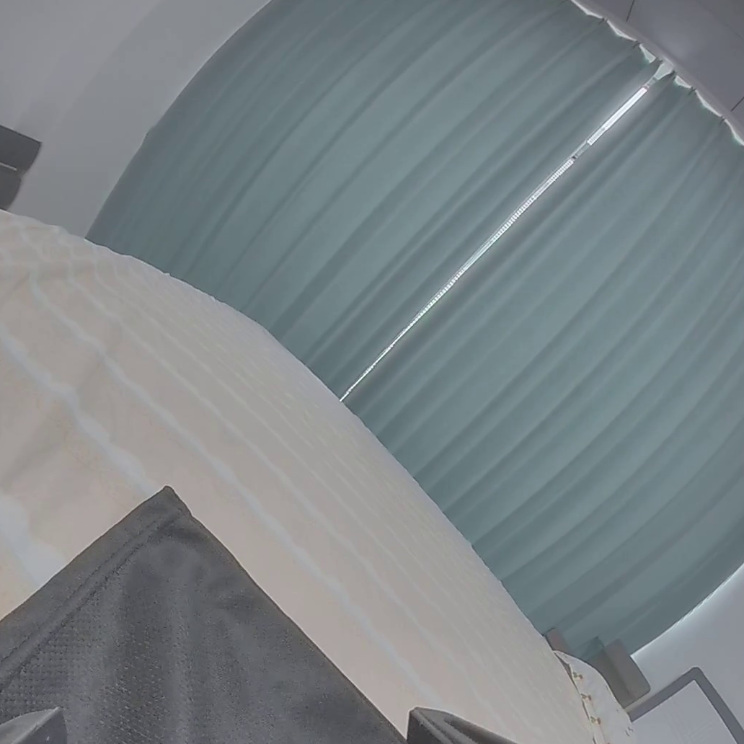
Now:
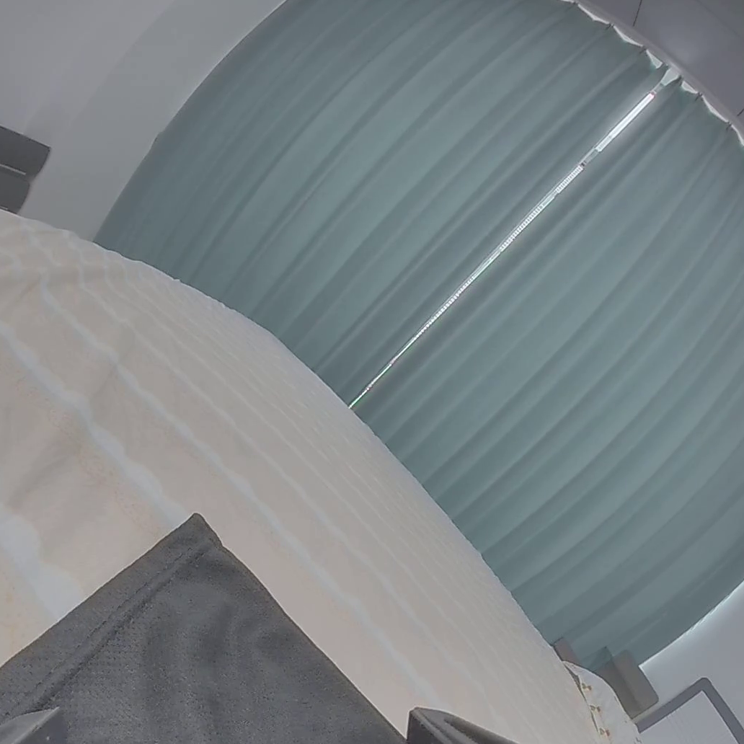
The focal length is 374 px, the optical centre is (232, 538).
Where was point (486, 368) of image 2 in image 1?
[476, 360]
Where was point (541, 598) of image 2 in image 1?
[532, 588]
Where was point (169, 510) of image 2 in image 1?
[149, 488]
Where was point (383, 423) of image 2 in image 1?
[374, 414]
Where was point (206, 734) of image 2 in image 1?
[181, 694]
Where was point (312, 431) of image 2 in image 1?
[298, 421]
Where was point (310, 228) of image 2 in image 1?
[301, 222]
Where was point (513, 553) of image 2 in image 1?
[505, 541]
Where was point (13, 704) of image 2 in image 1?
[0, 661]
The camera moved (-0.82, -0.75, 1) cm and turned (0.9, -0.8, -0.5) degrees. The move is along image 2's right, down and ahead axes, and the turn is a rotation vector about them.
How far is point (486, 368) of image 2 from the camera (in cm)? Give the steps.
Same point in image 1: (476, 360)
Lens distortion: too large to triangulate
Estimated depth ≈ 109.0 cm
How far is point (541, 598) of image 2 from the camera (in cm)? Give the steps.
Same point in image 1: (532, 588)
Lens distortion: too large to triangulate
Estimated depth ≈ 123.1 cm
